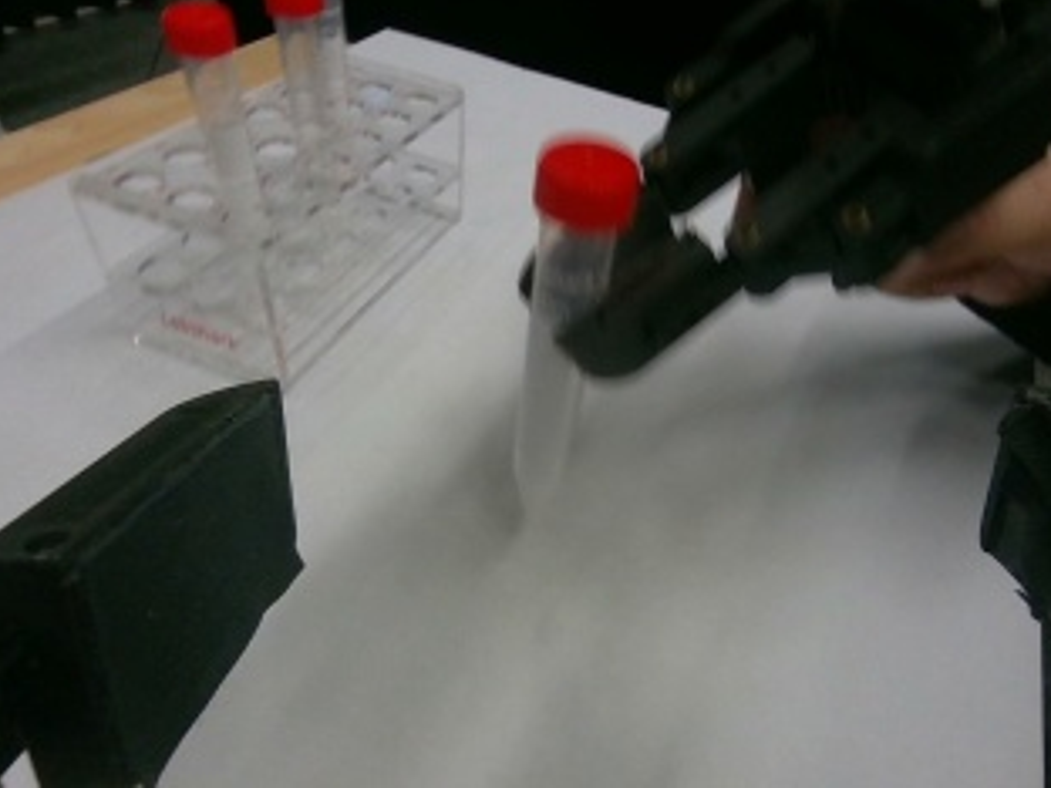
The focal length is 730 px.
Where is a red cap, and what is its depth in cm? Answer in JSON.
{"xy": [587, 180], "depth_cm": 14.1}
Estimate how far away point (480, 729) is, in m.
0.210
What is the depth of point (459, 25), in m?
1.175
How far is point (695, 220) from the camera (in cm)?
42.5
